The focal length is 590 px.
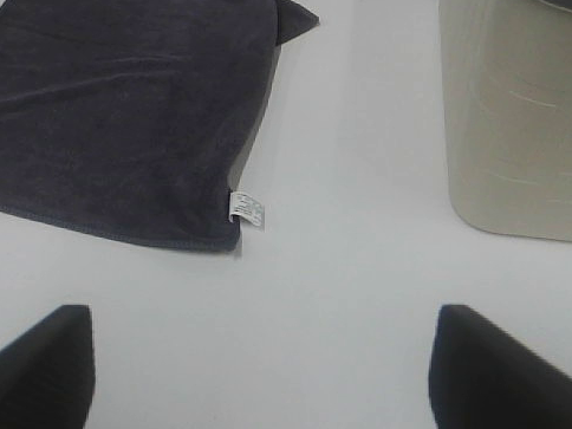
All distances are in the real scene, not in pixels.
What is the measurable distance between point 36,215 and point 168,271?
11.6cm

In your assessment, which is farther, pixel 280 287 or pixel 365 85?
pixel 365 85

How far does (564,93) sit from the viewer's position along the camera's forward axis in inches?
12.54

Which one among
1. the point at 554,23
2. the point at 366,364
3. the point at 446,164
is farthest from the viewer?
the point at 446,164

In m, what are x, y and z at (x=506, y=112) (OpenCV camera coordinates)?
(0.125, -0.058, 0.340)

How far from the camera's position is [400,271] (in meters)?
0.416

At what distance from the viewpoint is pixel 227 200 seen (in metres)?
0.450

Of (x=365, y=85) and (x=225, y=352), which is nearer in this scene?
(x=225, y=352)

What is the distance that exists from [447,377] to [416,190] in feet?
1.173

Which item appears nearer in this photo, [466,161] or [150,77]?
[466,161]

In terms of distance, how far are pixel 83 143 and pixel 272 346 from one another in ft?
0.781

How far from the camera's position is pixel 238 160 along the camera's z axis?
0.480 m

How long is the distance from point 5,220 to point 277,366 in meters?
0.233

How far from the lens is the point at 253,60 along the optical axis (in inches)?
21.63

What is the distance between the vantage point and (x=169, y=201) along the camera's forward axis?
44.9 cm

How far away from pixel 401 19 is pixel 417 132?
162mm

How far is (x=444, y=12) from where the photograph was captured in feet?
1.767

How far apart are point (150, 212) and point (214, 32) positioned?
0.228 m

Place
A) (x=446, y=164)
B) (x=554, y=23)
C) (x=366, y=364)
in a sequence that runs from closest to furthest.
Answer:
1. (x=554, y=23)
2. (x=366, y=364)
3. (x=446, y=164)

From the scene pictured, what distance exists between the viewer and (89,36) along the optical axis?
0.570 m

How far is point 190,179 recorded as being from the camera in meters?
0.461

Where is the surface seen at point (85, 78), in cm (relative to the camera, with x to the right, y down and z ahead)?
(-18.3, -12.4, 53.1)

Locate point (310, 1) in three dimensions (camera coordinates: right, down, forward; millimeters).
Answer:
(25, -224, 619)
